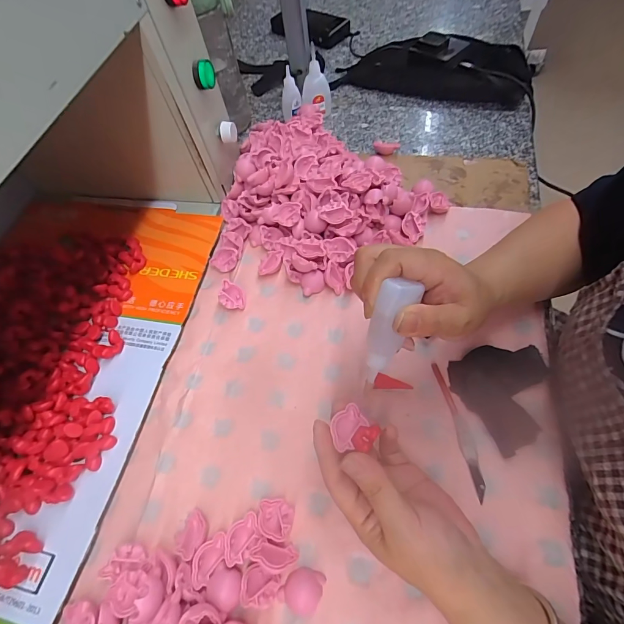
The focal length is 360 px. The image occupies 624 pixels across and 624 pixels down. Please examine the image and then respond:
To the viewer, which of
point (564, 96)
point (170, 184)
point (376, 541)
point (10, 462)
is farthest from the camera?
point (564, 96)

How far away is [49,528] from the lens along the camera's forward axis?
305 millimetres

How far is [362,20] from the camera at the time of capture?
707 millimetres

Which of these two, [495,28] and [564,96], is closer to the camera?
[495,28]

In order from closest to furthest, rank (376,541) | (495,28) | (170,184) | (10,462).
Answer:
(376,541) < (10,462) < (170,184) < (495,28)

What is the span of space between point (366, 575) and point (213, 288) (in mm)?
317

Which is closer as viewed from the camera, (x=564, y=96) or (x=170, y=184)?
(x=170, y=184)

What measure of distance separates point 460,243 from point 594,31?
164.1cm

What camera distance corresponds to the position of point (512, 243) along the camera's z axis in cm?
33.7

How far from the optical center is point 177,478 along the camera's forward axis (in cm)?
32.6

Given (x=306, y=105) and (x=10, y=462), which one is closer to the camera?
(x=10, y=462)

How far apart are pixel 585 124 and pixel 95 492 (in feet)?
6.75

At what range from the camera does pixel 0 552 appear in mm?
293

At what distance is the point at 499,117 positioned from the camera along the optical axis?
53.7cm

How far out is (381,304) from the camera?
0.23 meters

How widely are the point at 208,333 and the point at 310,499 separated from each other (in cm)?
20.0

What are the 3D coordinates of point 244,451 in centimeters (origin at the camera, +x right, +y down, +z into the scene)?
(-6.2, 12.8, 33.3)

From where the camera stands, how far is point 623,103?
4.860 feet

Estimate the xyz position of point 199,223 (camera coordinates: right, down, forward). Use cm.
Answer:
(-14.5, -11.3, 46.5)

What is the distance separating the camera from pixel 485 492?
298 millimetres

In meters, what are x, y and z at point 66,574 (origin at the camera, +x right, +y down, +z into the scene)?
(-0.194, 0.207, 0.287)

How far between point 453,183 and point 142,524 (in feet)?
1.67

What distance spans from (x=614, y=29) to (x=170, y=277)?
192.0 cm
